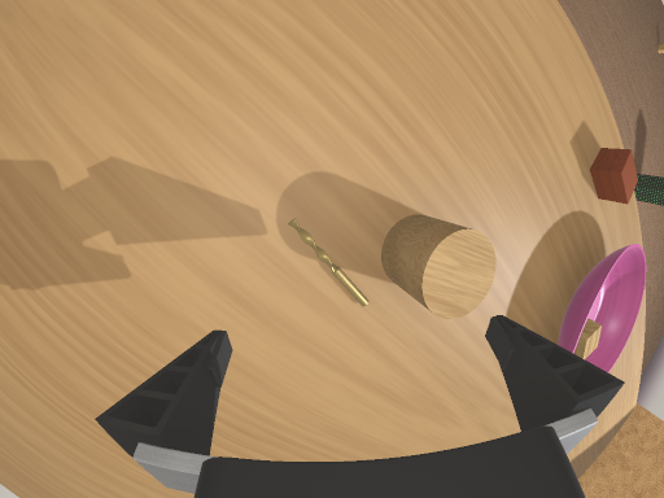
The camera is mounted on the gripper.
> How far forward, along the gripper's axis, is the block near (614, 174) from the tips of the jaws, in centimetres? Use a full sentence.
In the pointing direction, the distance still to close between the jaws and the block near (614, 174) is 10.3 centimetres.
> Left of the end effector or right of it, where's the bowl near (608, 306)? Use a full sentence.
Relative to the end effector, the bowl near (608, 306) falls on the right.
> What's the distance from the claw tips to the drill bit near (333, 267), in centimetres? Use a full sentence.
Distance from the claw tips to the drill bit near (333, 267) is estimated at 5.4 centimetres.
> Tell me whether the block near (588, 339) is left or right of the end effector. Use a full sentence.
With respect to the fingers, the block near (588, 339) is located on the right.
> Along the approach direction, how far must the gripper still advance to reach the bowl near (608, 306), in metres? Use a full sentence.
Along the tool axis, the bowl near (608, 306) sits beyond the tool tip by 0.105 metres.
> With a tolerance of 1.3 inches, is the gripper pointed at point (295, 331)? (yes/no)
no
